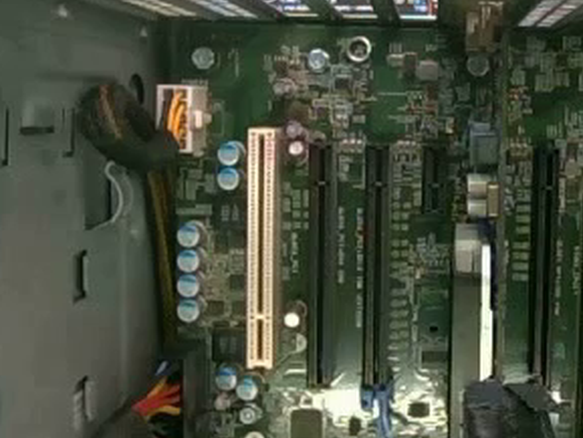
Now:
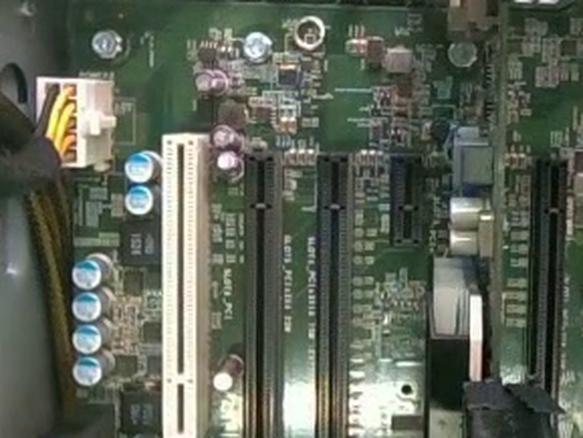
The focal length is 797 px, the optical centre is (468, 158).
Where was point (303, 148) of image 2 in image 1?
[354, 139]
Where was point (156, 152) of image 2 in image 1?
[241, 142]
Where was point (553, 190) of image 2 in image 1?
[549, 173]
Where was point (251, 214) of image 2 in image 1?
[314, 190]
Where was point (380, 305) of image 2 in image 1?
[413, 263]
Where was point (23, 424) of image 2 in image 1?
[141, 348]
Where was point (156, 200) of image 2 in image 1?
[241, 179]
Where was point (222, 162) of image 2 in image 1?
[292, 150]
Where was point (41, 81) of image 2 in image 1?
[160, 87]
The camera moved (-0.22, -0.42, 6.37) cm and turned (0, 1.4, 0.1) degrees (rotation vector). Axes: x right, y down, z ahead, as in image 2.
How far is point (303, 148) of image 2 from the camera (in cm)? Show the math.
Match in image 1: (354, 139)
Lens distortion: small
Without the rotation = (354, 139) rotated by (0, -1.4, -0.1) degrees = (334, 139)
Parallax in x = 334 − 303 = 31 px
Pixels from centre = 334 − 468 = -134 px
Depth = (focal length × move right − pixels from centre × move ahead) / parallax = (797 × (-0.22) − (-134) × 6.37) / 31 = (-175.34 − (-853.58)) / 31 = 678.24 / 31 = 21.9 cm
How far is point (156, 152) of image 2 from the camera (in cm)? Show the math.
Match in image 1: (241, 142)
Lens distortion: small
Without the rotation = (241, 142) rotated by (0, -1.4, -0.1) degrees = (220, 142)
Parallax in x = 220 − 156 = 64 px
Pixels from centre = 220 − 468 = -248 px
Depth = (focal length × move right − pixels from centre × move ahead) / parallax = (797 × (-0.22) − (-248) × 6.37) / 64 = (-175.34 − (-1579.76)) / 64 = 1404.42 / 64 = 21.9 cm
